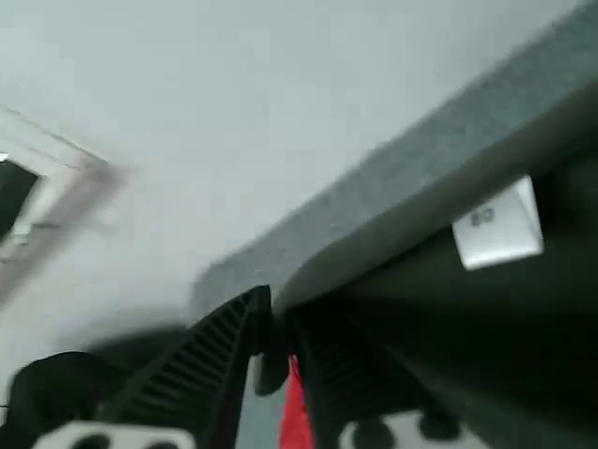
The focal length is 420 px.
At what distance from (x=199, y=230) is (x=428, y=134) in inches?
14.55

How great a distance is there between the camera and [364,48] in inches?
19.09

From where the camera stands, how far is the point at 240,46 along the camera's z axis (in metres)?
0.468

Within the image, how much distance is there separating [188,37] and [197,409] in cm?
45.1

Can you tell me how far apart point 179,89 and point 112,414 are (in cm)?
47.2

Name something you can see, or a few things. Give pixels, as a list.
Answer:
- white tag (497, 225)

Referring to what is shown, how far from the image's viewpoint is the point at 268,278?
58.7 cm

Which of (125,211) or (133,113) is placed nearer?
(133,113)

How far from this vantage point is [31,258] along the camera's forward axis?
0.680 metres

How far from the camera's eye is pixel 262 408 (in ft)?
1.589

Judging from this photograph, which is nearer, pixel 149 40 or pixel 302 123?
pixel 149 40

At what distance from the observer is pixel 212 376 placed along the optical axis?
93 mm

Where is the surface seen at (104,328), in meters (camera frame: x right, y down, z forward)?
(-0.385, 0.205, 0.844)

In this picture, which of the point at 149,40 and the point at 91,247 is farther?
the point at 91,247

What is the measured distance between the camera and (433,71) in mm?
512

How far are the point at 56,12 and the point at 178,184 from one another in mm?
240

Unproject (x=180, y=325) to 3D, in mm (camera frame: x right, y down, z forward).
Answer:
(-218, 186, 785)

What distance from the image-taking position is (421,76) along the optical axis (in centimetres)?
51.5
